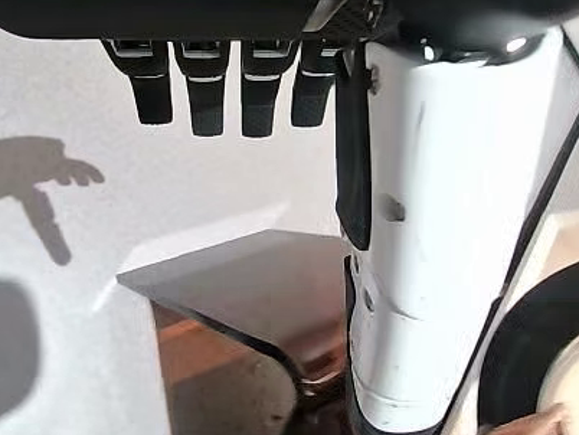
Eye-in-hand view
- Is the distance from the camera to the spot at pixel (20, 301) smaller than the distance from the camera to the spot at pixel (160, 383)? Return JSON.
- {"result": true}
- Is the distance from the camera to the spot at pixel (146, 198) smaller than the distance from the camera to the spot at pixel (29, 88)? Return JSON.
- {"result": false}
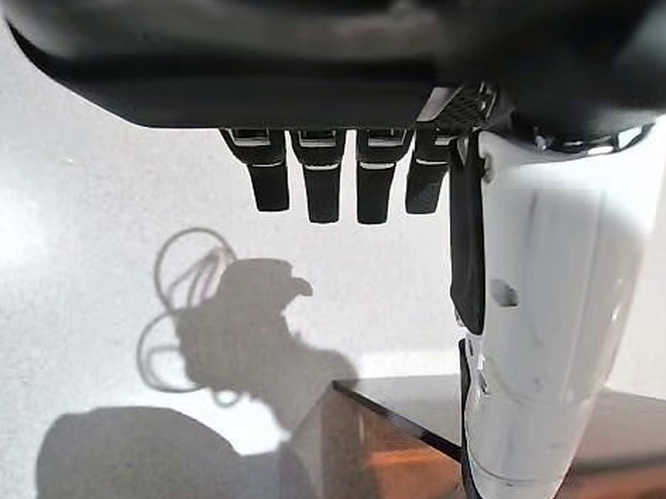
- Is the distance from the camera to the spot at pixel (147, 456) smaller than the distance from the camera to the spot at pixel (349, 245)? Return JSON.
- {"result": true}
